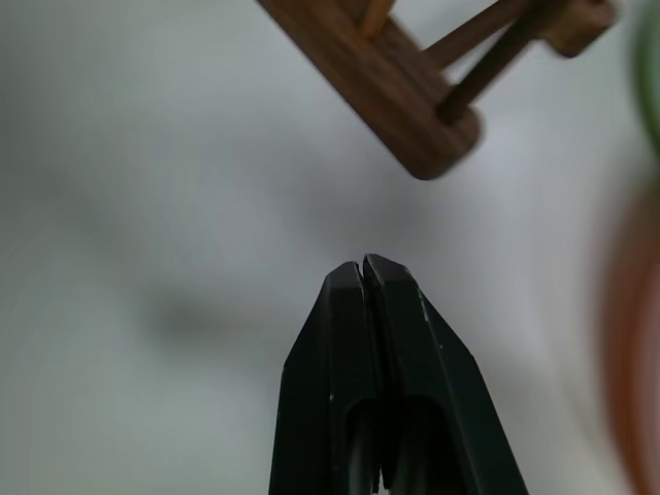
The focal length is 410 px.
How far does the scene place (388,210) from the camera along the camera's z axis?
14.0 cm

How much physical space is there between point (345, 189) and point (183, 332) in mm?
69

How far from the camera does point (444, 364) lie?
6.3cm

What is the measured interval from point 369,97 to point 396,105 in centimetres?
1.1

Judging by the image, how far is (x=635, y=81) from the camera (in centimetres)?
17.9

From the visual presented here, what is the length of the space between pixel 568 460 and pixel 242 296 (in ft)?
0.381

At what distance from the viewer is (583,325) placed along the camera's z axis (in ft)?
0.478

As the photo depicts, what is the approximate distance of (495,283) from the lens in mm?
142

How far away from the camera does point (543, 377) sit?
136 mm

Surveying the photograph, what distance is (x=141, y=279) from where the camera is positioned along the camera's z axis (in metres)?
0.116

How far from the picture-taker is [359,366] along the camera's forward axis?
0.202 feet

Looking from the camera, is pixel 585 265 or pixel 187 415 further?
pixel 585 265

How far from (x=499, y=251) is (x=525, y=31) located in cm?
7.4

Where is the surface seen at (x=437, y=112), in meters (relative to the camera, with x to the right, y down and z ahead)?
(0.036, -0.043, 0.131)

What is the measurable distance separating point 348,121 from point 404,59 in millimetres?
28

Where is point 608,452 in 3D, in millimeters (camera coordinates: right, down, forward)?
(94, 68, 134)

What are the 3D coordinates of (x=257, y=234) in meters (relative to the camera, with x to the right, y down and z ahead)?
(-0.022, -0.004, 0.127)

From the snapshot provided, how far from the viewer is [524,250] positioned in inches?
5.86
